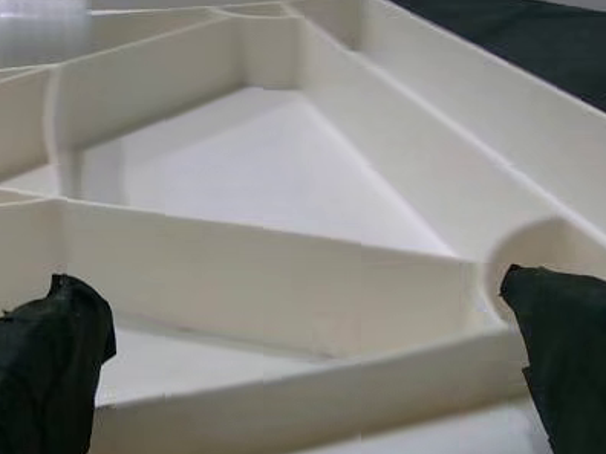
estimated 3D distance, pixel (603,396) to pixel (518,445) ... 2.7 cm
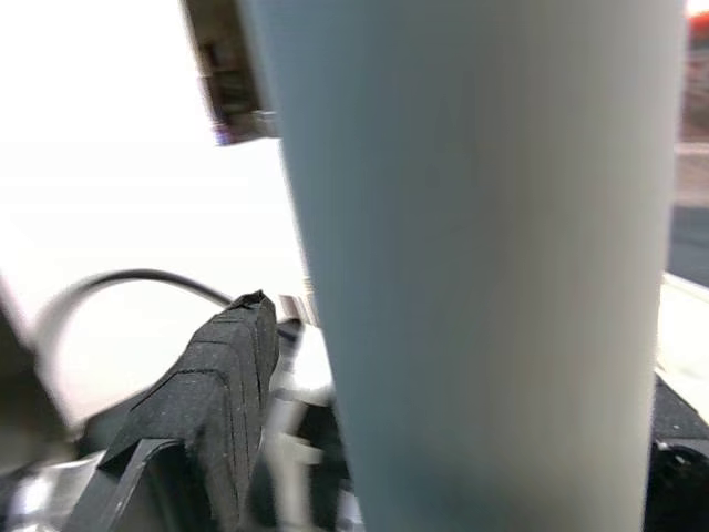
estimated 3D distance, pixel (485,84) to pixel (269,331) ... 7.4 cm
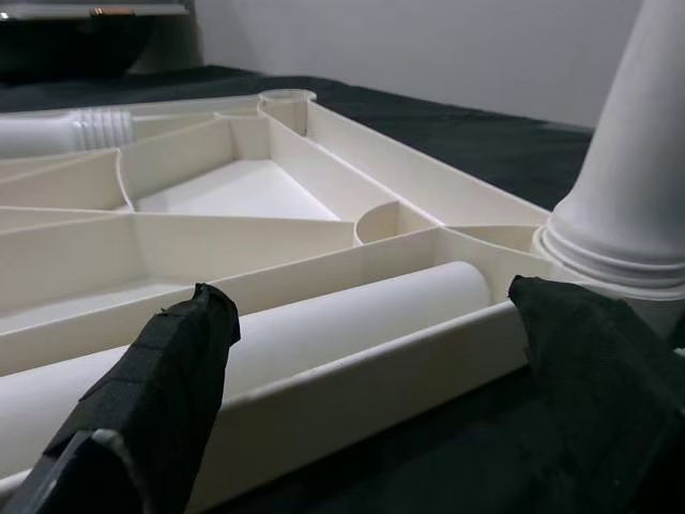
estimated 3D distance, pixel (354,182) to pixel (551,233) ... 11.9 cm
